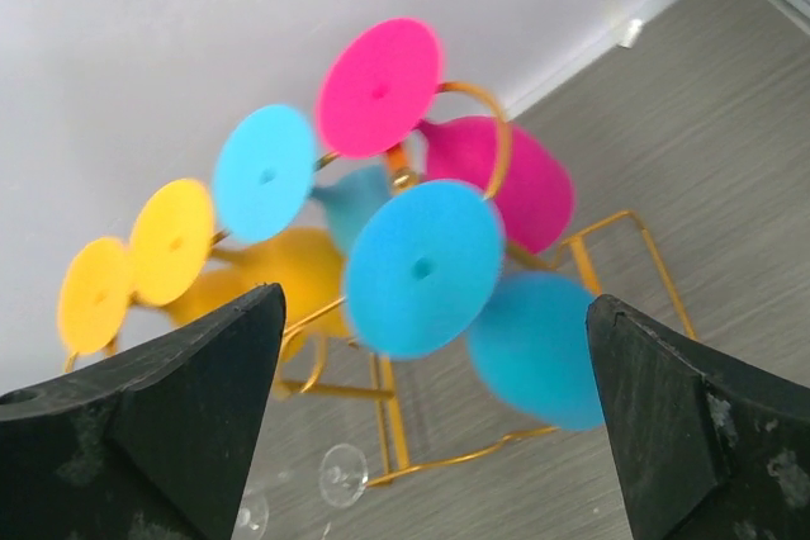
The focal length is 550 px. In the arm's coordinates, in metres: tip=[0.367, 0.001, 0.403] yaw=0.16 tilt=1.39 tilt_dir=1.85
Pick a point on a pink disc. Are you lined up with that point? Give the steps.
Pink disc: at (382, 83)
Spot straight below the gripper: (708, 448)
Gap right in the image ≈ -0.057 m
Gap up in the image ≈ 0.139 m
Image right, in the arm's axes = (cos(yaw), sin(yaw)) = (cos(0.16), sin(0.16)) = (0.987, 0.159)
Image up, in the arm's axes = (-sin(yaw), cos(yaw)) = (-0.159, 0.987)
Move = gap right · image right + gap up · image up = -0.057 · (0.987, 0.159) + 0.139 · (-0.159, 0.987) = (-0.078, 0.128) m
Target = tip + move = (0.367, 0.001) + (-0.078, 0.128) = (0.289, 0.129) m
Distance to move = √((-0.078)² + 0.128²) = 0.150 m
Lined up (within 0.02 m)? 0.150 ≥ 0.02, so no
